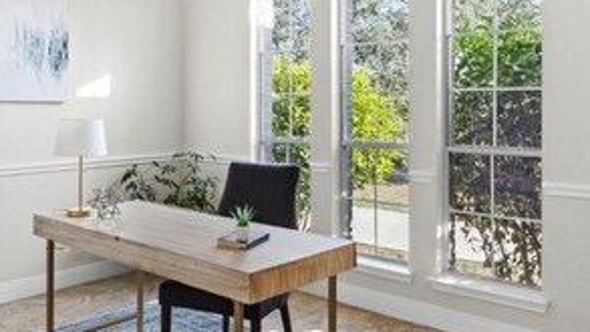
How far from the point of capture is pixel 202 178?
4.94m

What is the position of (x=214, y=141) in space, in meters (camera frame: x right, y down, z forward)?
(-0.67, -0.21, 4.88)

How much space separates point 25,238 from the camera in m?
4.14

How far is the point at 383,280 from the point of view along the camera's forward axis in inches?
154

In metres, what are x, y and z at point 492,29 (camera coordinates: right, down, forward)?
(1.14, -0.80, 3.43)

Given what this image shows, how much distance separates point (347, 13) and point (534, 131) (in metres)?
1.50

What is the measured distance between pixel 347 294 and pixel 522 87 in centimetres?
175

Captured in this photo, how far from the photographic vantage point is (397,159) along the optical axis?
392 centimetres

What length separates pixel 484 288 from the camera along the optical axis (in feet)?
11.5

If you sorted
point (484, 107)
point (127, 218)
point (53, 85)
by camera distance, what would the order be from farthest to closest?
point (53, 85)
point (484, 107)
point (127, 218)

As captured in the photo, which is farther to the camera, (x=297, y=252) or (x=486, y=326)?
(x=486, y=326)

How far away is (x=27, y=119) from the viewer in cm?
405

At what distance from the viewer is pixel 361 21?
4026 mm

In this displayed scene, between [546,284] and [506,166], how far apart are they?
667mm

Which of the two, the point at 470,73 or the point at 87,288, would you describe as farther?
the point at 87,288

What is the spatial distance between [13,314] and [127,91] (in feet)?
6.01

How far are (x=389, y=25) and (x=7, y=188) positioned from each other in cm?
281

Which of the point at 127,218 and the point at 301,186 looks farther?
the point at 301,186

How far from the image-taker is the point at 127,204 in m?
3.34

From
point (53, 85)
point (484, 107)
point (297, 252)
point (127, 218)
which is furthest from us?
point (53, 85)

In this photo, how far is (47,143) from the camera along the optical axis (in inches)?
164

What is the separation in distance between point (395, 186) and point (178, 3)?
8.25 ft

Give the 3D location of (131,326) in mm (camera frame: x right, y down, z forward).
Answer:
(-987, 958, 3623)
